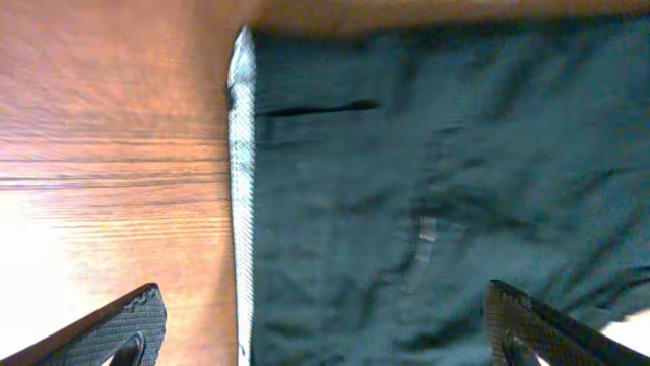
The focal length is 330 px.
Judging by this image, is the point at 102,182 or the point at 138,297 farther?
the point at 102,182

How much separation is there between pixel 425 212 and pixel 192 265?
15.0cm

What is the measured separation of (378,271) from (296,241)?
2.59 inches

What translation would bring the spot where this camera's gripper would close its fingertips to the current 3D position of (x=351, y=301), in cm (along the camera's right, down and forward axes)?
(1.8, 4.7, 13.1)

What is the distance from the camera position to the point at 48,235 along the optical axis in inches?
6.02

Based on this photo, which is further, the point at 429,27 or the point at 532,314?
the point at 429,27

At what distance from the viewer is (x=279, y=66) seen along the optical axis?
0.534 feet

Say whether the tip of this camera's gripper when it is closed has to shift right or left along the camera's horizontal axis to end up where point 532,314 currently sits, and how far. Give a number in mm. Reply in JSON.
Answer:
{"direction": "right", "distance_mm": 49}

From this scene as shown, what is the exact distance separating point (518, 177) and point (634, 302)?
0.682ft

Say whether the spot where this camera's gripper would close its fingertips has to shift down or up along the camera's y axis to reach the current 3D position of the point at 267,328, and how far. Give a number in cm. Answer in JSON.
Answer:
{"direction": "down", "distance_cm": 5.9}

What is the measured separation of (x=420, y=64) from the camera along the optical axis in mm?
187

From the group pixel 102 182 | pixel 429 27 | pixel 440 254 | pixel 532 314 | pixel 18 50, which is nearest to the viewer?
pixel 532 314

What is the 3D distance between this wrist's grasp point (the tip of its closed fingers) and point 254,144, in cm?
10.0

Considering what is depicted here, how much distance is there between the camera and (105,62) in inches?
5.44

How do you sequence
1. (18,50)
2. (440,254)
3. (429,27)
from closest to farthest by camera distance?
(18,50), (429,27), (440,254)

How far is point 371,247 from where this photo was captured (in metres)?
0.22

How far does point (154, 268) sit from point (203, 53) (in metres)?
0.11

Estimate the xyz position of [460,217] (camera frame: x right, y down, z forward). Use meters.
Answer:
(0.096, 0.024, 0.237)

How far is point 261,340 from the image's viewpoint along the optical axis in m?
0.21

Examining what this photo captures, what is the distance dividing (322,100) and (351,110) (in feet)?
0.06

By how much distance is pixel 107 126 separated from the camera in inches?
5.76

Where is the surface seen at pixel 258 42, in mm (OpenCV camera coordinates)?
(-32, -67, 156)

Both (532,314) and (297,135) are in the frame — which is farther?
(297,135)

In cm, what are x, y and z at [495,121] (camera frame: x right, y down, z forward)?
(11.3, -4.2, 22.0)

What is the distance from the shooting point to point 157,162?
159 mm

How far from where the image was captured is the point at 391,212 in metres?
0.22

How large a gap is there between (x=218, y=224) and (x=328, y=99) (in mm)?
90
